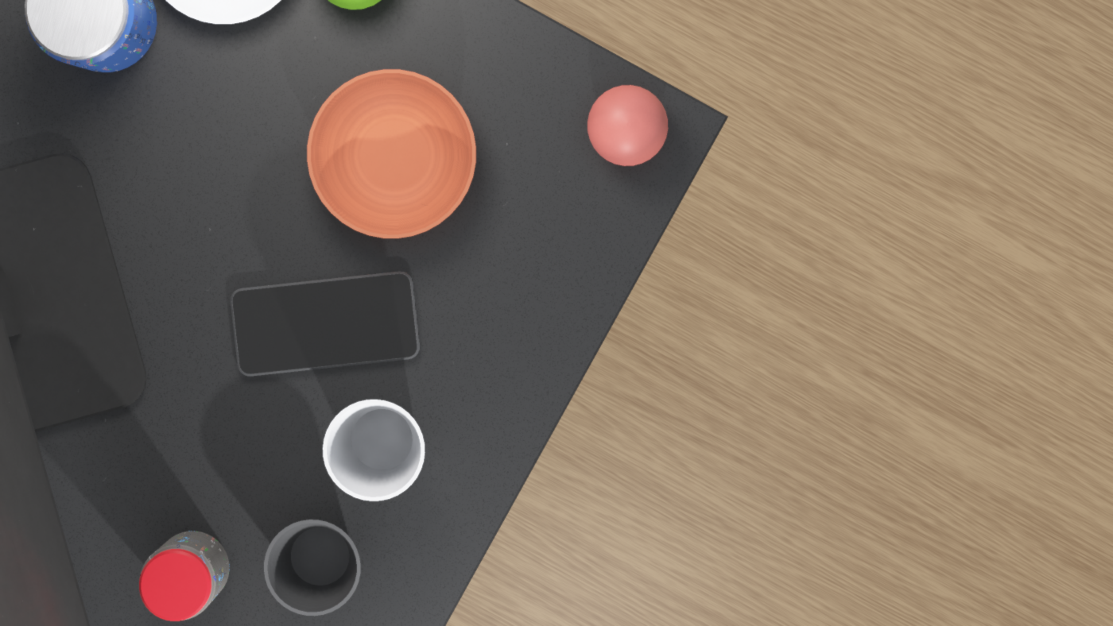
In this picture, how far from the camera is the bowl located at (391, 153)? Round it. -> 2.3 m
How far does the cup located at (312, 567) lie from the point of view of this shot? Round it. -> 2.3 m
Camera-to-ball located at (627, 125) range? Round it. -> 2.2 m
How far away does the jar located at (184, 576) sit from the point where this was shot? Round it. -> 2.2 m
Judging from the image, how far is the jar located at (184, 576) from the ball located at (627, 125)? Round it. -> 0.5 m
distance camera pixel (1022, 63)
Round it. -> 3.2 m
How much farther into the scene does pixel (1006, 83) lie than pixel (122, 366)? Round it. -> 0.9 m
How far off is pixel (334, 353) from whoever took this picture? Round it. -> 2.3 m
